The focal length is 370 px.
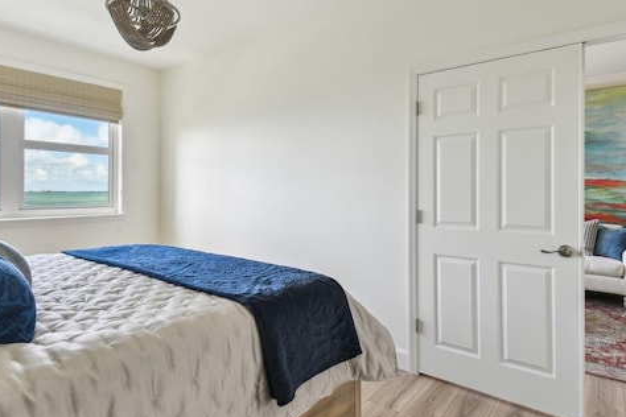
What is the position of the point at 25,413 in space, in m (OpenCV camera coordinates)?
(-0.67, 0.48, 0.85)

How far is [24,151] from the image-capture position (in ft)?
10.8

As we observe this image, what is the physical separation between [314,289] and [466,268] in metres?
1.22

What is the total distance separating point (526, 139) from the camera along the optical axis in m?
2.20

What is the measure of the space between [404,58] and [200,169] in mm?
2382

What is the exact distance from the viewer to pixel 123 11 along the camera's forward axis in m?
1.61

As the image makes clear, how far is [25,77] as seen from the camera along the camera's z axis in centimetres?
315

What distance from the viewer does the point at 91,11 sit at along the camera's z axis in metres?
2.79

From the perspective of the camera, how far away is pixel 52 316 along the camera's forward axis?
50.8 inches

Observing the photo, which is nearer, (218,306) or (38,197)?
(218,306)

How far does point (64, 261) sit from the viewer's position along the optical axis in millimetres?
2120

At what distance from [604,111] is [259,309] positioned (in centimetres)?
497

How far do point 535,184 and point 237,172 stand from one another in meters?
2.46

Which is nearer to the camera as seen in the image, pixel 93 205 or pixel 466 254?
pixel 466 254

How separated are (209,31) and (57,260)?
229 centimetres

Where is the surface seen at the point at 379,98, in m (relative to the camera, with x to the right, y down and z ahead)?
(0.48, -0.81, 2.70)

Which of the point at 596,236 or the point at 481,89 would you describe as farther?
the point at 596,236

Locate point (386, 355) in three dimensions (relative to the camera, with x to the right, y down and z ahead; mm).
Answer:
(353, 720, 1906)

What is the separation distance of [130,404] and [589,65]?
16.7 feet

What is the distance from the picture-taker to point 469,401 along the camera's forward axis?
233 centimetres

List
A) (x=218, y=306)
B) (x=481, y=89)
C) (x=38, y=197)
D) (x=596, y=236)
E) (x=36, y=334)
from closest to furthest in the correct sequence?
1. (x=36, y=334)
2. (x=218, y=306)
3. (x=481, y=89)
4. (x=38, y=197)
5. (x=596, y=236)

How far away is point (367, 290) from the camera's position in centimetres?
283

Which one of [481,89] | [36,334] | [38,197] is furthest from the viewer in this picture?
[38,197]
